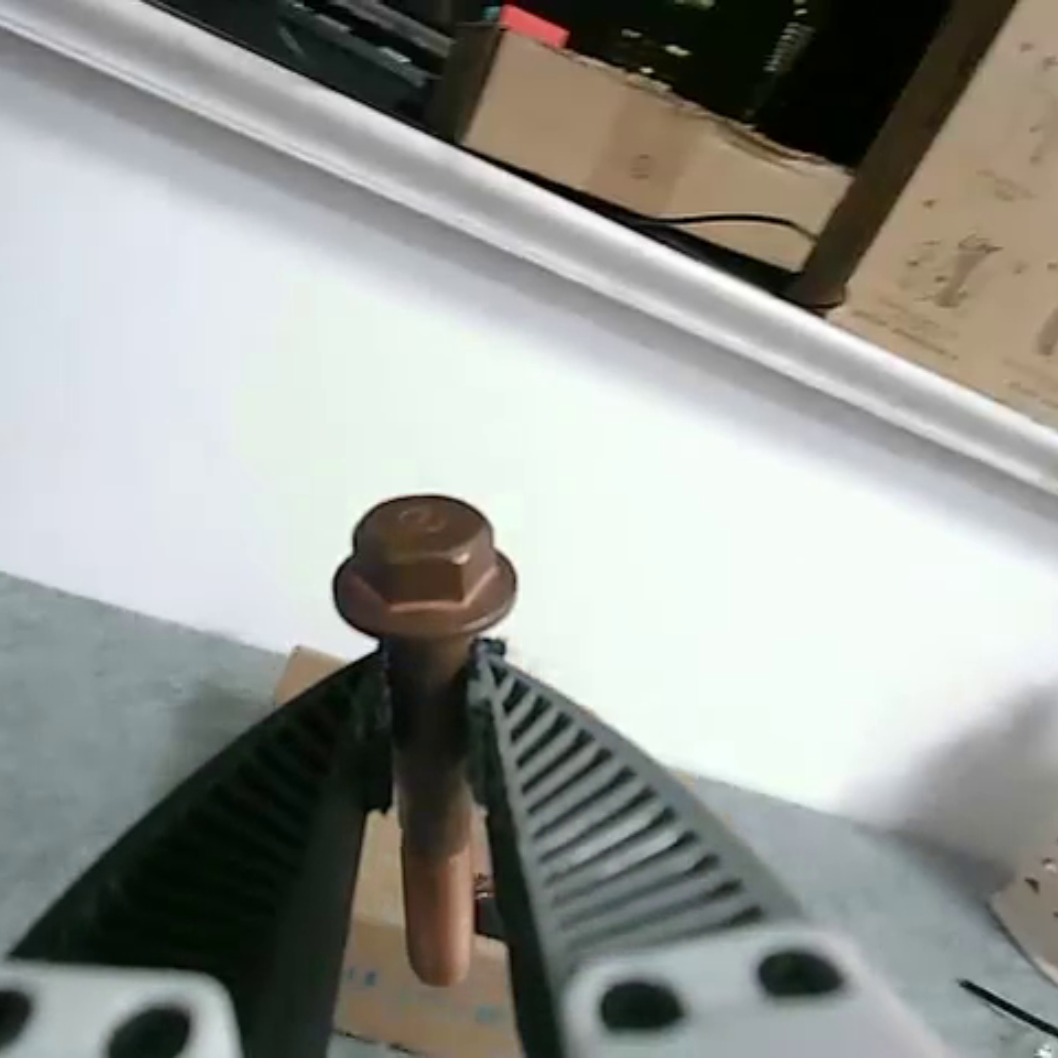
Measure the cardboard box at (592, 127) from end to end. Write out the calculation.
True size: about 21.2 cm
Endpoints: (447, 71), (825, 218)
Size in the image = sqrt((825 - 447)^2 + (218 - 71)^2) = 406 px
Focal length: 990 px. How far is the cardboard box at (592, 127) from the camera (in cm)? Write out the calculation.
Depth = focal length * true size / size in the image = 990 * 21.2 / 406 = 51.7 cm
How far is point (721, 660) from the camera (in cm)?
57.7
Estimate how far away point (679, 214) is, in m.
0.501
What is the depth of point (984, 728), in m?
0.624
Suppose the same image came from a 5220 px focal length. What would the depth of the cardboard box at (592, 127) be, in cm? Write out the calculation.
Depth = focal length * true size / size in the image = 5220 * 21.2 / 406 = 272.6 cm
